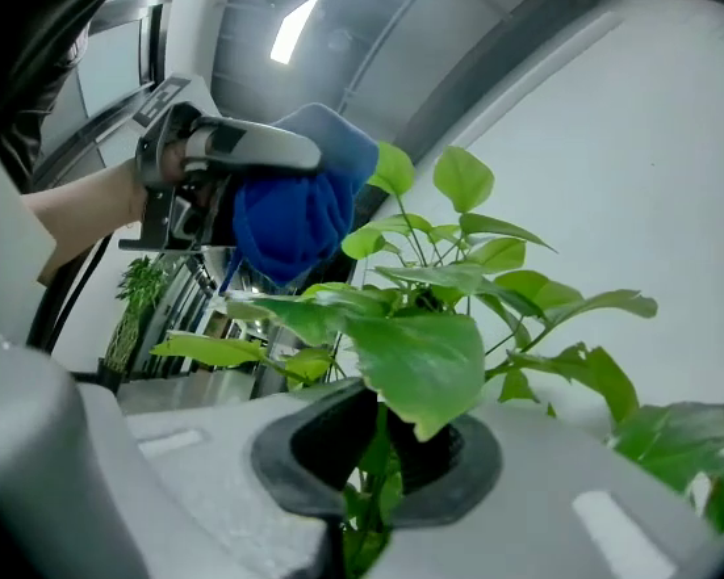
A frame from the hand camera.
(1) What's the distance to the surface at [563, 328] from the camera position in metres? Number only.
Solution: 0.338
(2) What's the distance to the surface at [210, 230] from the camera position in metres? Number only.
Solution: 0.152
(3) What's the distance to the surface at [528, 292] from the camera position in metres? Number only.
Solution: 0.149
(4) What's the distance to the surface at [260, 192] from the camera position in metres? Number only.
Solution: 0.121
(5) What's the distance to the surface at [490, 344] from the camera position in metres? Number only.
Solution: 0.521
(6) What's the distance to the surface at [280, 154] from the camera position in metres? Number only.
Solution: 0.111
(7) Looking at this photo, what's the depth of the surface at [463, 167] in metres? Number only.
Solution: 0.223
